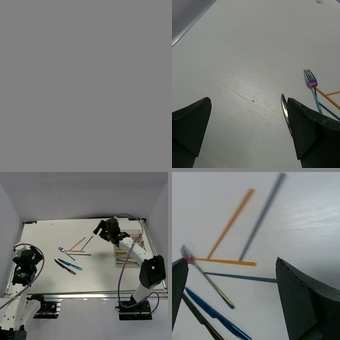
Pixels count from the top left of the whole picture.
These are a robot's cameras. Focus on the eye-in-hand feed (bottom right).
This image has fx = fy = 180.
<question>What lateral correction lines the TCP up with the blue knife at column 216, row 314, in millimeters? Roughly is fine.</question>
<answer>Left 47 mm</answer>
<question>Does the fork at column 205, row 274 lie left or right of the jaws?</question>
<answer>Left</answer>
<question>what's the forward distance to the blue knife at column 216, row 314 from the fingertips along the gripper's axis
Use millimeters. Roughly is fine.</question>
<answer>48 mm</answer>
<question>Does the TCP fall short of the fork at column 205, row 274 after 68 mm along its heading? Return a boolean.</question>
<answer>True</answer>
